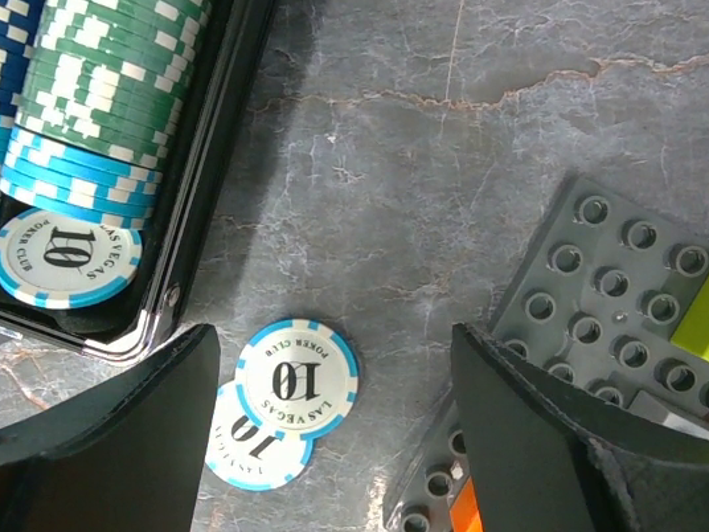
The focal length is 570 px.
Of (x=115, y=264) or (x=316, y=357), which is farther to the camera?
(x=316, y=357)

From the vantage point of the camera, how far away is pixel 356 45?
17.7cm

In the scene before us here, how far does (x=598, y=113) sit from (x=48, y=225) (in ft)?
0.552

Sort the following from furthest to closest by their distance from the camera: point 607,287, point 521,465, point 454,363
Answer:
point 607,287 → point 454,363 → point 521,465

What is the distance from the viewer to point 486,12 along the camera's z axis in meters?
0.174

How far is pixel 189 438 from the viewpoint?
11.7 cm

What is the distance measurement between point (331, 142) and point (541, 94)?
6.6 centimetres

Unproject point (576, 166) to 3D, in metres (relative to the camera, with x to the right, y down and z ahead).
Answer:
(0.068, -0.031, 0.178)

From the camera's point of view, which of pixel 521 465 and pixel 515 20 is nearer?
pixel 521 465

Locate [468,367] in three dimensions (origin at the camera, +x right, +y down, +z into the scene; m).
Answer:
(0.026, 0.023, 0.130)

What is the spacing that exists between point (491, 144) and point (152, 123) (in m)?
0.100

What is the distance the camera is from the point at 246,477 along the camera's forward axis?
0.631 feet

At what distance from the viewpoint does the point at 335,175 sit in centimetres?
18.2

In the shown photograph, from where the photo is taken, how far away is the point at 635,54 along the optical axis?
0.174 meters

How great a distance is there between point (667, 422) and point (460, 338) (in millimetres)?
68

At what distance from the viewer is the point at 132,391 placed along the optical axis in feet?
0.311

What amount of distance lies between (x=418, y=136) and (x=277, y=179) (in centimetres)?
4.7

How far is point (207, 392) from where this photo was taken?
0.134 metres

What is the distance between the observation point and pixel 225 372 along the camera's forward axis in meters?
0.191

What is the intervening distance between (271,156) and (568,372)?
0.114m

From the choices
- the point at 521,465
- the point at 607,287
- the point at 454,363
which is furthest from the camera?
the point at 607,287

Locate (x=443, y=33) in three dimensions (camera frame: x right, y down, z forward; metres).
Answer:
(0.027, -0.071, 0.175)
